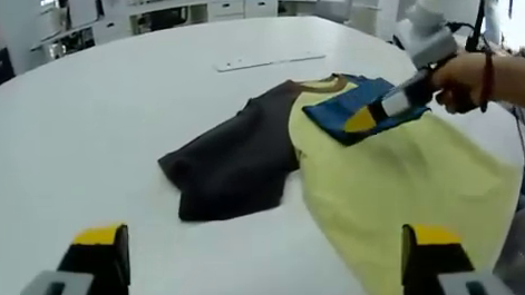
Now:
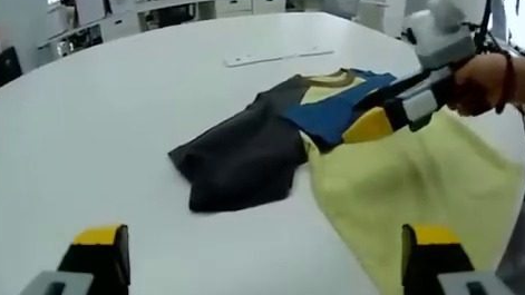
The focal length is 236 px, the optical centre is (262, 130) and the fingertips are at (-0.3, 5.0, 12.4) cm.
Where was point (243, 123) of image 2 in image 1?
[234, 129]
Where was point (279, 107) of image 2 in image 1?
[270, 113]
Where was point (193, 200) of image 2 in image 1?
[183, 209]
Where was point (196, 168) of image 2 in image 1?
[186, 176]
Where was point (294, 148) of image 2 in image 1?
[286, 155]
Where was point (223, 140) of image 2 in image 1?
[213, 148]
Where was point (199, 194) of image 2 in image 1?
[189, 203]
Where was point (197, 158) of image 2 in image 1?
[187, 166]
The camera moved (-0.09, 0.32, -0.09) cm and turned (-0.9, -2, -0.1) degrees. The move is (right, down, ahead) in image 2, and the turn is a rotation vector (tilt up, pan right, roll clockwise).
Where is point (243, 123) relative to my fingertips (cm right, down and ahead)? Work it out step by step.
Same point in image 1: (234, 129)
Lens distortion: small
With the camera's turn undone = (234, 129) rotated by (0.9, 2, 0.1) degrees = (242, 125)
Disparity in y = 125 - 123 = 2 px, too small to triangulate
Estimated depth ~ 31.2 cm
Right of the camera = (x - centre x) * depth / focal length = (243 - 262) * 31.2 / 236 = -2.5 cm
Down from the camera = (y - centre y) * depth / focal length = (123 - 130) * 31.2 / 236 = -0.9 cm
Offset = (right, down, depth) - fingertips = (-2.5, -0.9, 31.2) - (-0.3, 5.0, 12.4) = (-2.2, -5.9, 18.8) cm
Would the fingertips close on that exact spot? no
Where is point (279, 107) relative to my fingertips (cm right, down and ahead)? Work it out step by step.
Same point in image 1: (270, 113)
Lens distortion: small
With the camera's turn undone = (270, 113) rotated by (0.9, 2, 0.1) degrees = (278, 109)
Disparity in y = 109 - 107 = 2 px, too small to triangulate
Estimated depth ~ 35.6 cm
Right of the camera = (x - centre x) * depth / focal length = (279 - 262) * 35.6 / 236 = 2.6 cm
Down from the camera = (y - centre y) * depth / focal length = (107 - 130) * 35.6 / 236 = -3.5 cm
Offset = (right, down, depth) - fingertips = (2.6, -3.5, 35.6) - (-0.3, 5.0, 12.4) = (2.9, -8.5, 23.2) cm
Would the fingertips close on that exact spot? no
